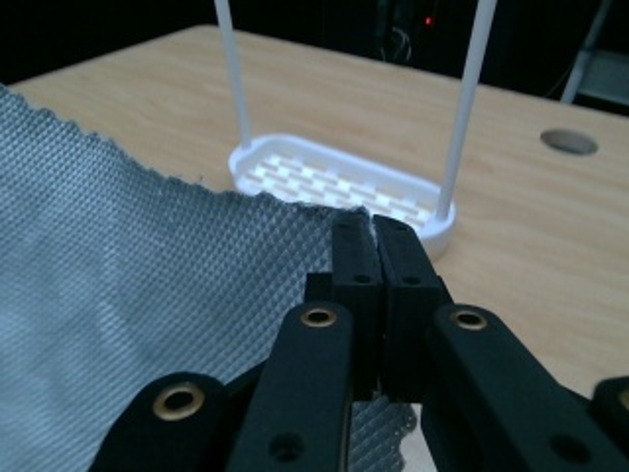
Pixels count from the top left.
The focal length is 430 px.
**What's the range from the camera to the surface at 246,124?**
311 mm.

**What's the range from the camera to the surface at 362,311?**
78 mm.

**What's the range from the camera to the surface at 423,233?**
246 mm.

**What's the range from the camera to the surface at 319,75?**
504 mm.

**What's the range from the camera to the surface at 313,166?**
327 mm.

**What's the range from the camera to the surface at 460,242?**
276 mm.

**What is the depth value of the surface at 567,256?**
264 mm.

